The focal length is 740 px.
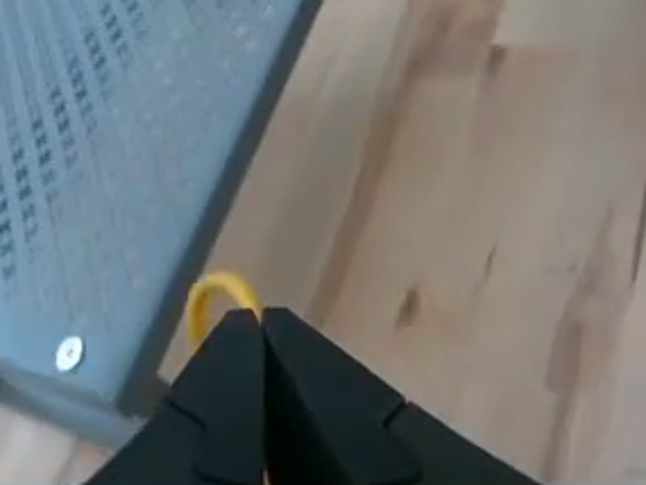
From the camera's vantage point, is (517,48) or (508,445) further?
(517,48)

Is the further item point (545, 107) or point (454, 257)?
point (545, 107)

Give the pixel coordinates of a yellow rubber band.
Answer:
(218, 304)

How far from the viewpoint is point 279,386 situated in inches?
3.33

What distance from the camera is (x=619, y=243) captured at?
326 mm

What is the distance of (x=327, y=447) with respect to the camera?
7.1 centimetres

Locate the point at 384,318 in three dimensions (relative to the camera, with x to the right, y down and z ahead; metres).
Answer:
(0.026, 0.034, 0.342)

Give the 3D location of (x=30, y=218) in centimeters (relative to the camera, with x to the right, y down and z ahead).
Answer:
(-10.6, -0.8, 25.4)

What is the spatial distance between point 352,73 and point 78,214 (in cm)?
22.5

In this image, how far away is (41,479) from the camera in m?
0.357

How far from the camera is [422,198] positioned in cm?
36.9

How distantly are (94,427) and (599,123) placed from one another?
28.1 centimetres

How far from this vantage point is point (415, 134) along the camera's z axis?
389 millimetres

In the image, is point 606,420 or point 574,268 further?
point 574,268

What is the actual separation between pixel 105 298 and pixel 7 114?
12.2 centimetres

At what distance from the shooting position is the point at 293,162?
409 mm

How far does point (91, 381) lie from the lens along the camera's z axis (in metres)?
0.207

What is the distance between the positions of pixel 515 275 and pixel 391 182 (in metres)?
0.080
